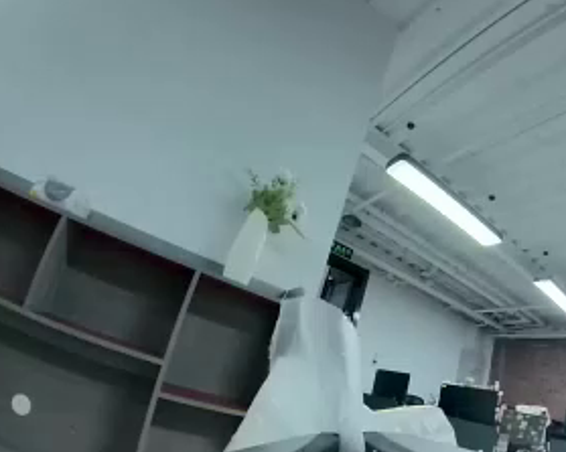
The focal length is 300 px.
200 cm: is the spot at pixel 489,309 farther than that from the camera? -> Yes.
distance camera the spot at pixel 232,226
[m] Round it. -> 0.86 m.
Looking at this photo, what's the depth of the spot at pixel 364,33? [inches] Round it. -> 54 in.
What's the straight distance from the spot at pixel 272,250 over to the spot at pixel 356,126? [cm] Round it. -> 61 cm.
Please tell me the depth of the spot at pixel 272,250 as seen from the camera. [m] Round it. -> 0.89 m.
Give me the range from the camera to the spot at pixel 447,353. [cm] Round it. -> 406 cm.
